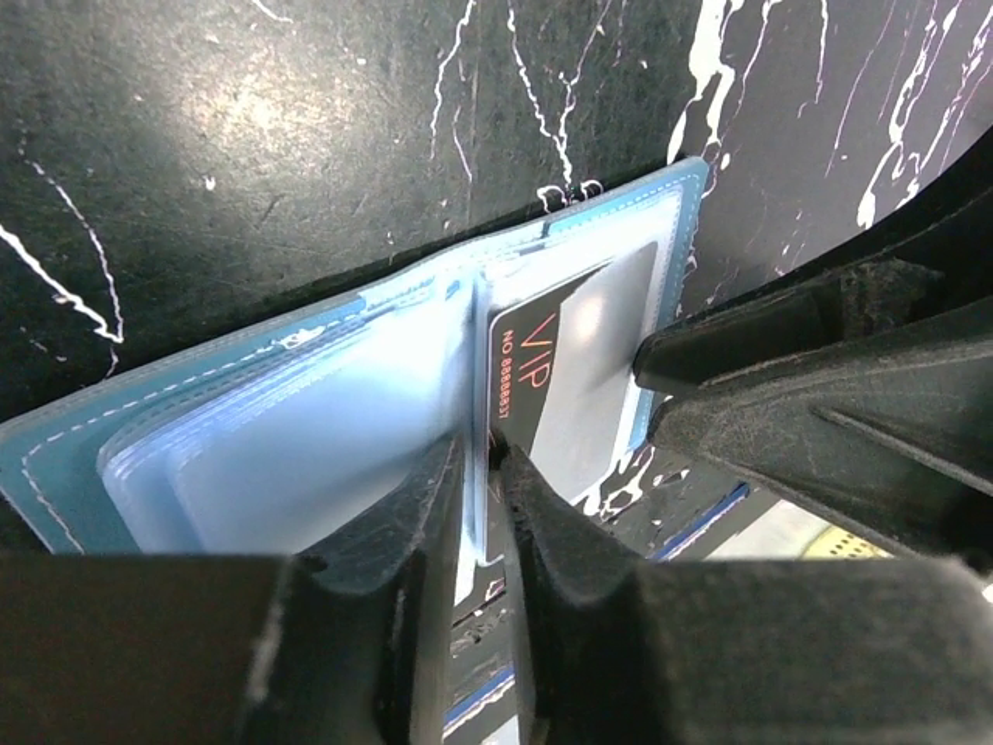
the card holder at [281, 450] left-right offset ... left 3.3 centimetres
